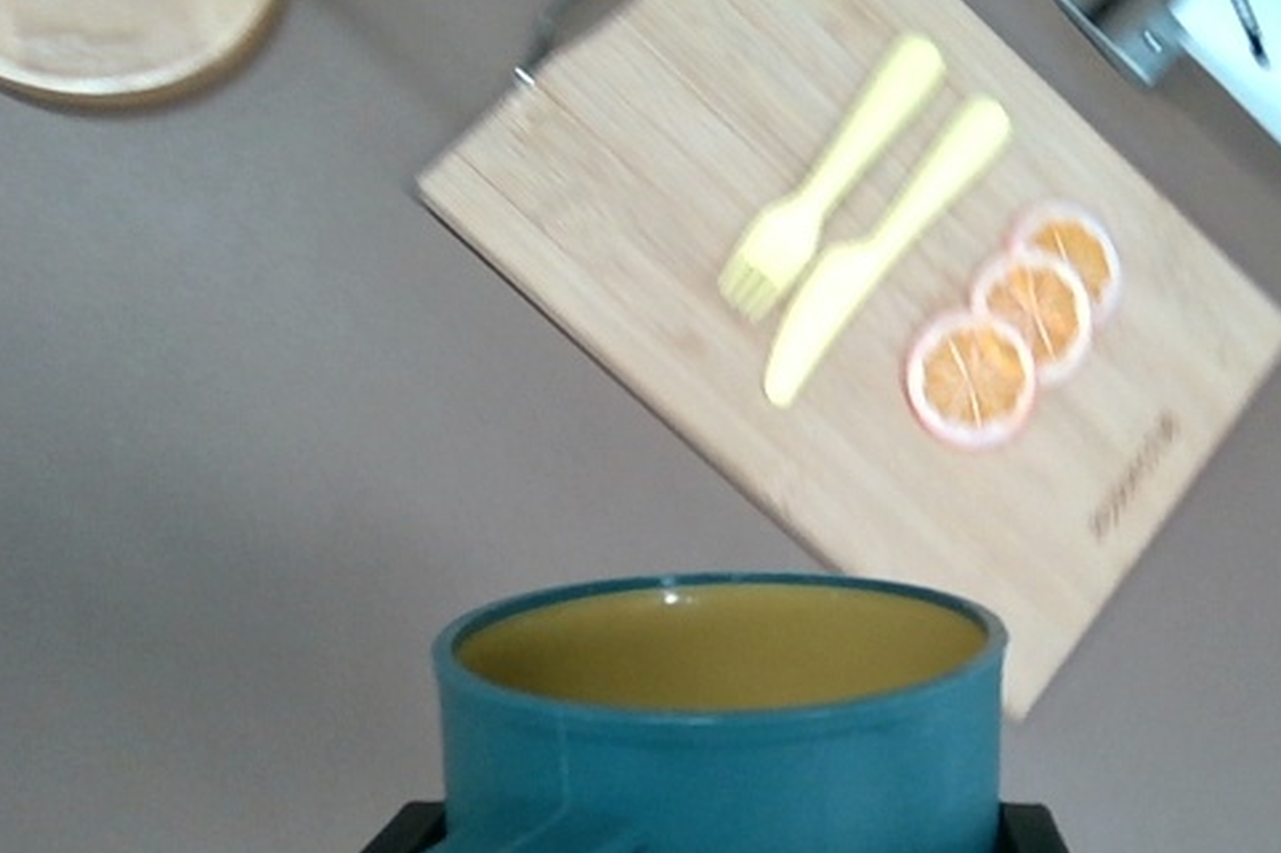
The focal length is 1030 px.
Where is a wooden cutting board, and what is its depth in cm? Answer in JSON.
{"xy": [607, 187], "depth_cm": 41.8}
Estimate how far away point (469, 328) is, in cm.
41.2
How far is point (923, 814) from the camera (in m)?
0.12
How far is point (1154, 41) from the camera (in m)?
0.50
